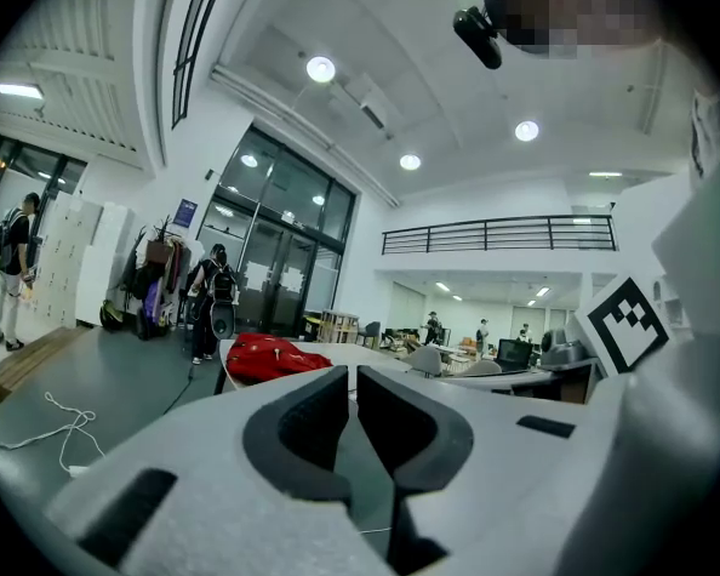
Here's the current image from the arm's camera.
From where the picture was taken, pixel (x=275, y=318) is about 3.85 m away.
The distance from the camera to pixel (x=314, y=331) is 4.18 m.
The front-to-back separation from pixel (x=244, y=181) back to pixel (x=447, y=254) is 1.42 m.
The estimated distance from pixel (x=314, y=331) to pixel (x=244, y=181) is 3.68 m.
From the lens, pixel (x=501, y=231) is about 3.66 m away.
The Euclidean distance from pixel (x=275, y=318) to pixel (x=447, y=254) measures 4.47 m.
